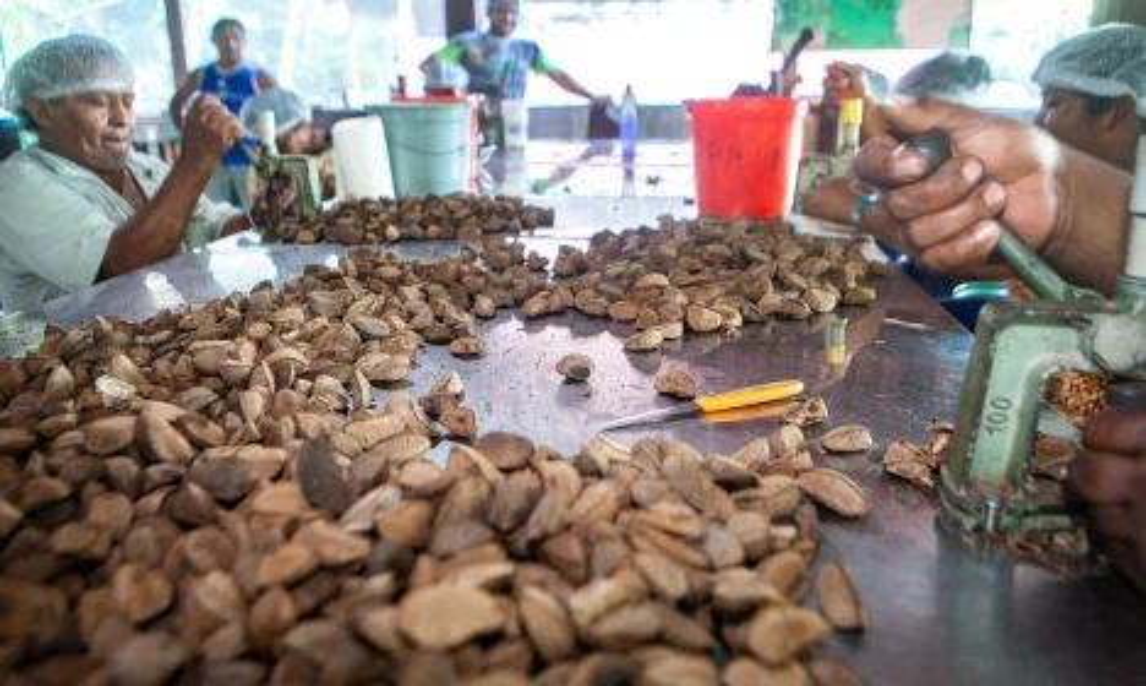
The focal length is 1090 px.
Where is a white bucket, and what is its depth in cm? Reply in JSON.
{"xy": [361, 160], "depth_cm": 256.4}
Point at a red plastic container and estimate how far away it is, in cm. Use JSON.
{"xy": [745, 155], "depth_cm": 232.0}
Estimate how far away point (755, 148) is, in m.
2.31
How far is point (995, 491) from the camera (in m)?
1.12
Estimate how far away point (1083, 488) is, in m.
1.09
